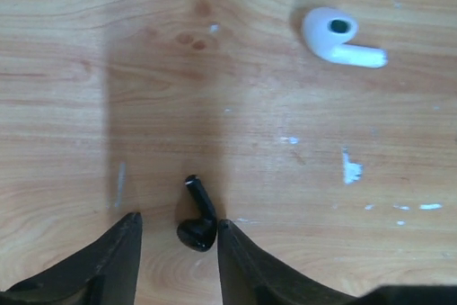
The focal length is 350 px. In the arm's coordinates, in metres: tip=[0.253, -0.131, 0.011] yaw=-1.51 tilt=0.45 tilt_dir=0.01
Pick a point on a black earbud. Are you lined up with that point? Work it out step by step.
Black earbud: pixel (200, 233)
Going straight down, the gripper lands at: (176, 223)
Offset right in the image ≈ 0.010 m
Offset up in the image ≈ -0.003 m
Image right, in the arm's axes = (cos(yaw), sin(yaw)) = (cos(-1.51), sin(-1.51)) = (0.061, -0.998)
Image up, in the arm's axes = (-sin(yaw), cos(yaw)) = (0.998, 0.061)
Move = offset right × image right + offset up × image up = 0.010 × (0.061, -0.998) + (-0.003) × (0.998, 0.061) = (-0.002, -0.010) m
Goal = tip + move = (0.253, -0.131) + (-0.002, -0.010) = (0.251, -0.141) m
Length of the move = √((-0.002)² + (-0.010)²) = 0.010 m
Lined up (within 0.02 m)? 0.010 < 0.02, so yes
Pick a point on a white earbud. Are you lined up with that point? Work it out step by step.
White earbud: pixel (338, 39)
Going straight down, the gripper lands at: (176, 223)
Offset right in the image ≈ 0.048 m
Offset up in the image ≈ 0.074 m
Image right, in the arm's axes = (cos(yaw), sin(yaw)) = (cos(-1.51), sin(-1.51)) = (0.061, -0.998)
Image up, in the arm's axes = (-sin(yaw), cos(yaw)) = (0.998, 0.061)
Move = offset right × image right + offset up × image up = 0.048 × (0.061, -0.998) + 0.074 × (0.998, 0.061) = (0.077, -0.043) m
Goal = tip + move = (0.253, -0.131) + (0.077, -0.043) = (0.330, -0.174) m
Length of the move = √(0.077² + (-0.043)²) = 0.088 m
Lined up (within 0.02 m)? 0.088 ≥ 0.02, so no
